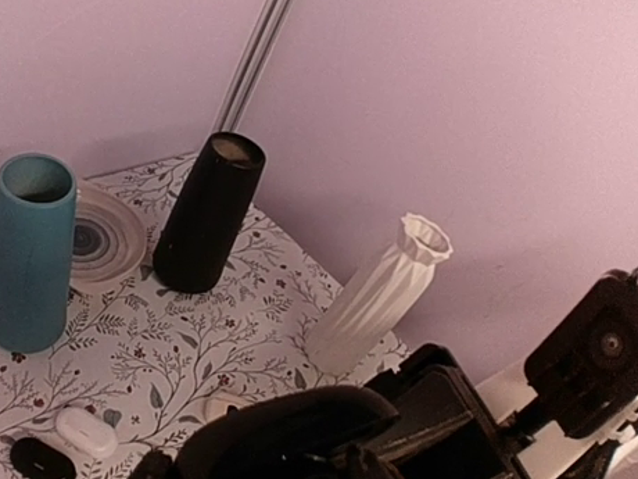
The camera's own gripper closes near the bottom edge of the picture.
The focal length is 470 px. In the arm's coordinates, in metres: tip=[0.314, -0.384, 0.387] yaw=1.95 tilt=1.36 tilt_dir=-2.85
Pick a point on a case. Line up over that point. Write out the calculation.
Case: pixel (291, 425)
Going straight down, the gripper lands at: (259, 470)
Gap right in the picture ≈ 0.001 m
Gap up in the picture ≈ 0.004 m
Picture right, in the arm's axes = (cos(yaw), sin(yaw)) = (cos(1.95), sin(1.95)) = (-0.370, 0.929)
Picture up, in the arm's axes = (-sin(yaw), cos(yaw)) = (-0.929, -0.370)
Move = gap right × picture right + gap up × picture up = 0.001 × (-0.370, 0.929) + 0.004 × (-0.929, -0.370) = (-0.004, -0.001) m
Goal = tip + move = (0.314, -0.384) + (-0.004, -0.001) = (0.310, -0.385) m
Distance to move = √((-0.004)² + (-0.001)²) = 0.004 m
Lined up to begin with (within 0.02 m)? 0.004 < 0.02, so yes
